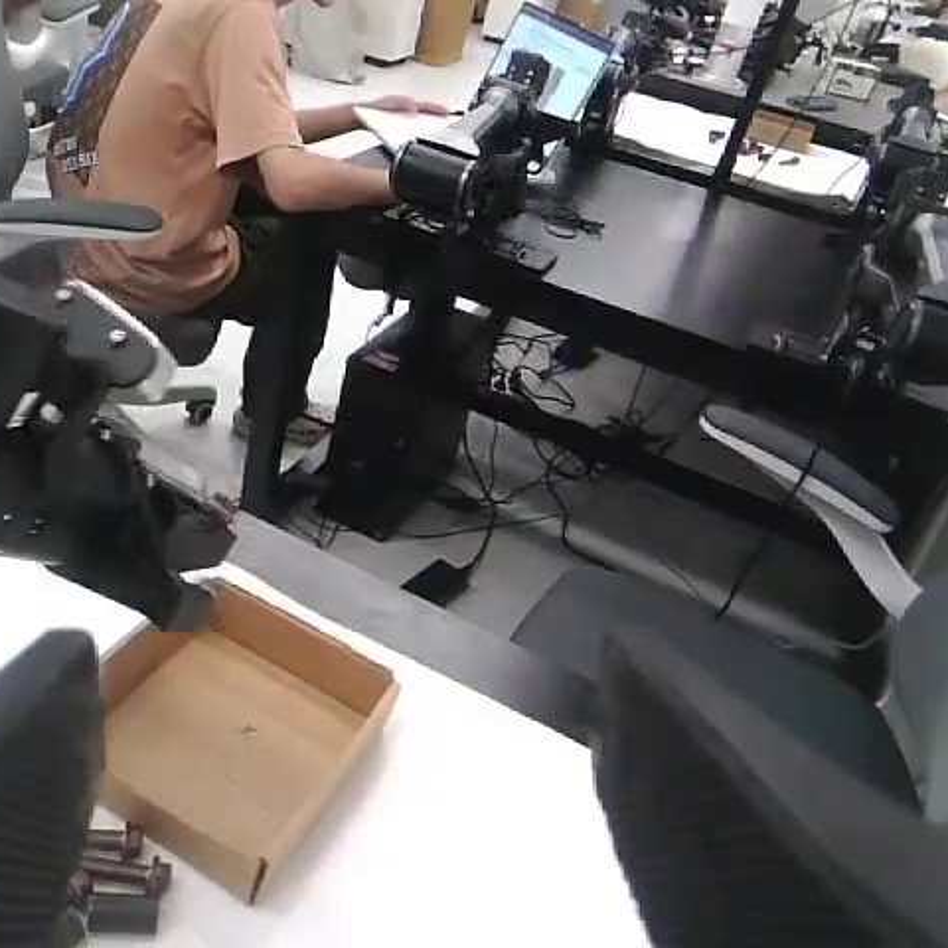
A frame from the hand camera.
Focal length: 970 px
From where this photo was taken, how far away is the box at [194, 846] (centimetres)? 50.4
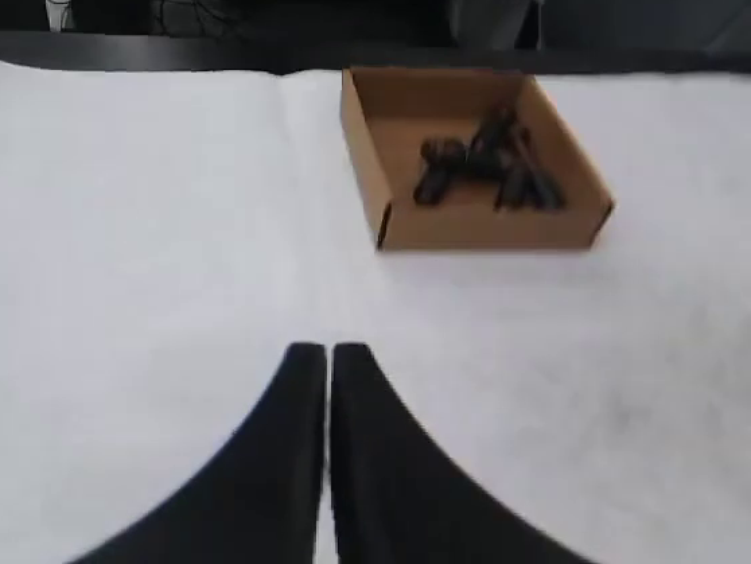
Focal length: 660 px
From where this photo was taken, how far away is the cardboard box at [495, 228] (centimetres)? 40.7
